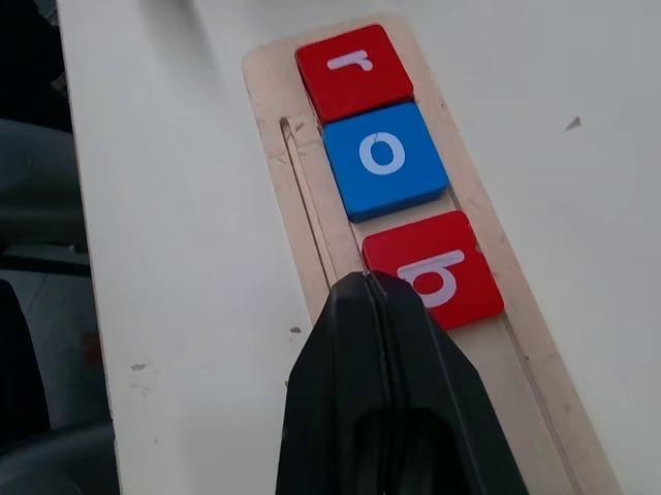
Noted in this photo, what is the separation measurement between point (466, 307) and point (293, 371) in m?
0.057

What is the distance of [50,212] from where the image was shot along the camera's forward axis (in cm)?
32.7

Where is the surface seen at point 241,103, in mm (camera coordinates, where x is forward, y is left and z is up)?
(153, 29, 52)

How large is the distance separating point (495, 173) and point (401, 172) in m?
0.038

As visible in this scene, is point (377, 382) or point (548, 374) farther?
point (548, 374)

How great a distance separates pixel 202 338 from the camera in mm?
131

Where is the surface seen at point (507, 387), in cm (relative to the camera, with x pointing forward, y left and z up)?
(11.5, -5.3, -4.1)

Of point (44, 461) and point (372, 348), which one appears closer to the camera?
point (372, 348)

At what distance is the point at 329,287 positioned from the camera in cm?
12.6

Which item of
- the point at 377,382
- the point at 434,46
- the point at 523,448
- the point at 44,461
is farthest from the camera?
the point at 44,461

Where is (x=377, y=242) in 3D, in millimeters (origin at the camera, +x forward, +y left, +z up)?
(117, -16, 0)

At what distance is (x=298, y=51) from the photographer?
14.3 centimetres

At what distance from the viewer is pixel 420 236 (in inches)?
4.67

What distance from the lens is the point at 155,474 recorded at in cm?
12.1

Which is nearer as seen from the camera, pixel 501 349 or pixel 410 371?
pixel 410 371

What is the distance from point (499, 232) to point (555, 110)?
55 millimetres

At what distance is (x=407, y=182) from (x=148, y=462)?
115 mm

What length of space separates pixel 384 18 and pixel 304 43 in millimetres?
35

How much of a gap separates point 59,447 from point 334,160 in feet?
0.827

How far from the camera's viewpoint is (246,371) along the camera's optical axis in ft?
0.418

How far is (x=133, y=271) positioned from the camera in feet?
0.457

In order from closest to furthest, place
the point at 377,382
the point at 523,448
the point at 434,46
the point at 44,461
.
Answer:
the point at 377,382 < the point at 523,448 < the point at 434,46 < the point at 44,461

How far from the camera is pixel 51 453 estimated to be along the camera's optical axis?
246 millimetres
